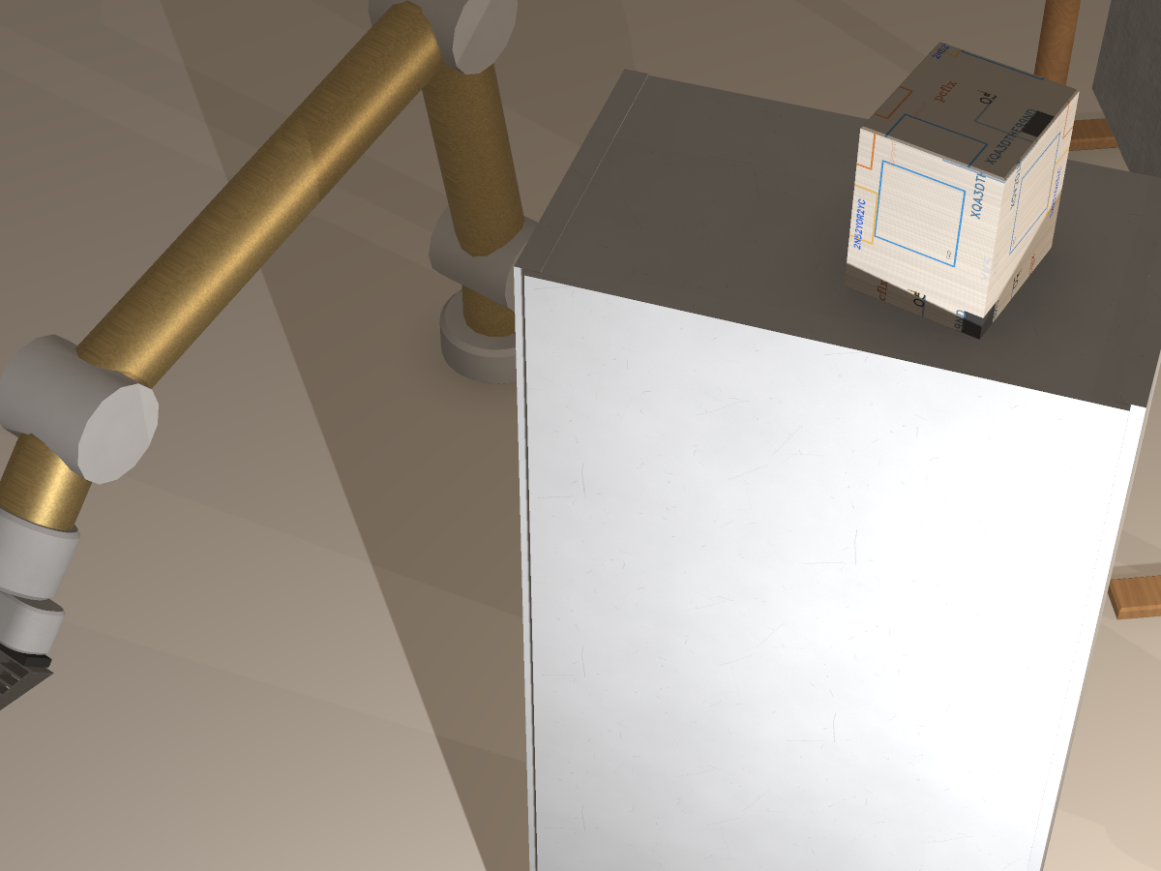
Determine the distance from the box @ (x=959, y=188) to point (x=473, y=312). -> about 0.87 m
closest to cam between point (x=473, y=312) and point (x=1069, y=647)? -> point (x=1069, y=647)
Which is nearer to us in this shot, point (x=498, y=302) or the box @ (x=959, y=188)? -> the box @ (x=959, y=188)
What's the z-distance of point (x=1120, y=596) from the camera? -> about 1.63 m
